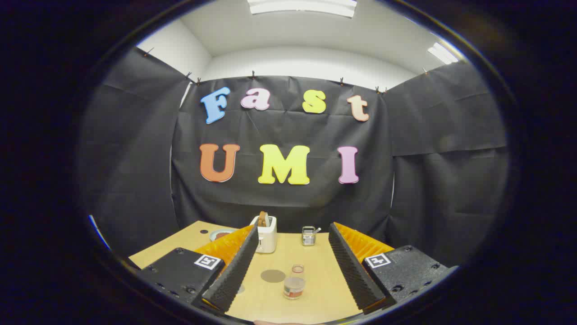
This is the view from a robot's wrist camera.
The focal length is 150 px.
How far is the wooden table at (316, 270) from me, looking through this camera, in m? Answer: 0.456 m.
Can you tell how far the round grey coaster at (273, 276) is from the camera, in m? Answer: 0.420 m.
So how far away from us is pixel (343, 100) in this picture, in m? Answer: 1.076 m.
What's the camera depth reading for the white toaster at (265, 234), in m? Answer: 0.592 m.
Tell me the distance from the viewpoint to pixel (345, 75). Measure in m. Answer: 1.153 m.
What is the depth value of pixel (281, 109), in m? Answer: 1.033 m.
